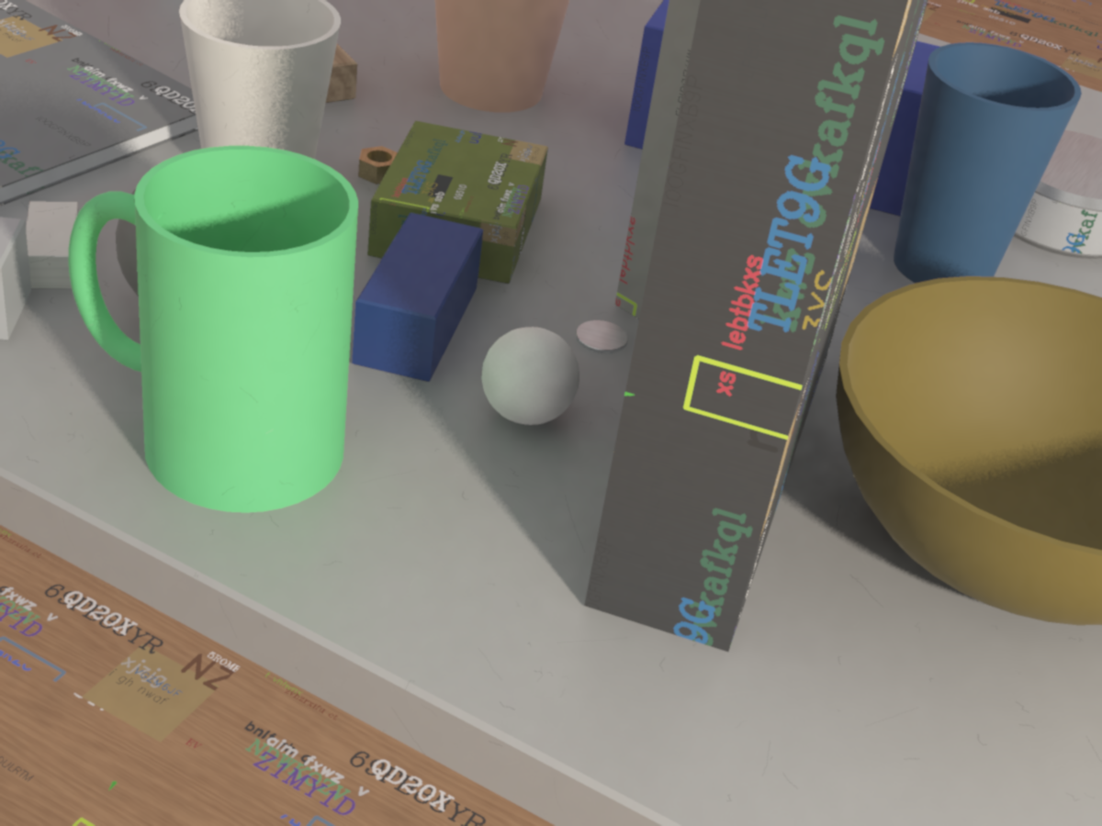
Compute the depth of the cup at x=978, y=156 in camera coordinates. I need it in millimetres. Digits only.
719
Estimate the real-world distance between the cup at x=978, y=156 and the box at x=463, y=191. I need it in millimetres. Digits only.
237
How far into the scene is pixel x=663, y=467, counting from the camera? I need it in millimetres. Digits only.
518
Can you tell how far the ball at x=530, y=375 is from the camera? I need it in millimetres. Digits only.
619
